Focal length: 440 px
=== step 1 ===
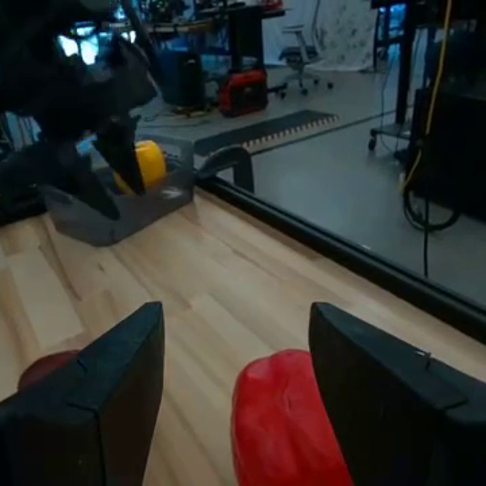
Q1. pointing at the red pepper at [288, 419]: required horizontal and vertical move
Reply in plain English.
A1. Along its own axes, the gripper should go toward the red pepper at [288, 419] by 3.4 centimetres to the right and 10.5 centimetres down.

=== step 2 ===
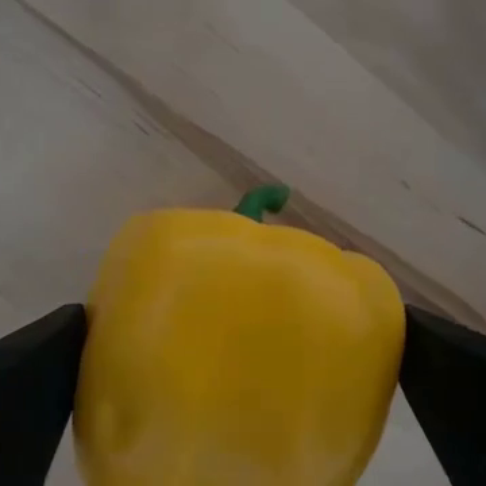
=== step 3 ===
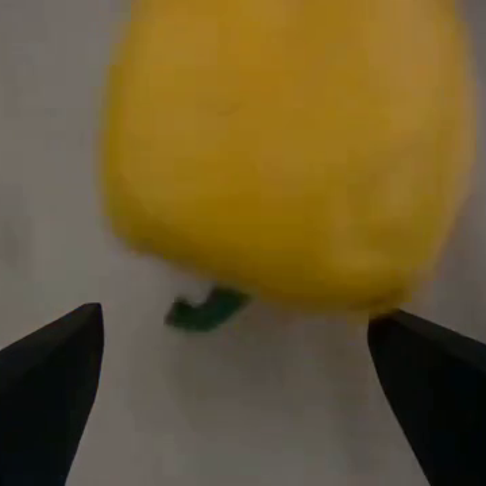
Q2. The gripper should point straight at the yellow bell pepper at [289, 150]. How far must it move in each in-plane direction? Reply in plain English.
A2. Aiming the tool tip at the yellow bell pepper at [289, 150] without moving forward requires 0.6 centimetres to the right and 4.4 centimetres up.

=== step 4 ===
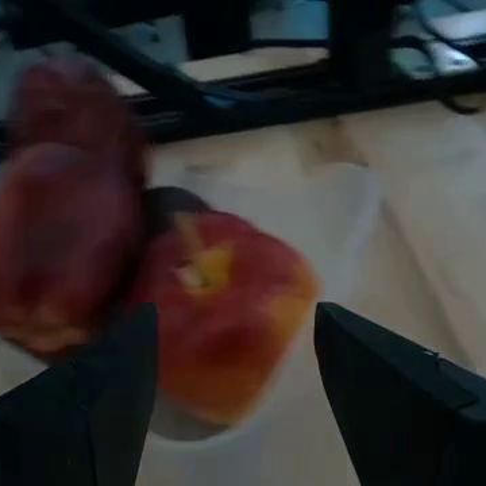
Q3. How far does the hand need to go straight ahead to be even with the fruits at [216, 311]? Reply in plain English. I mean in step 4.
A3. Depth-wise, along the approach, the fruits at [216, 311] lie in front of the fingers by 3.1 centimetres.

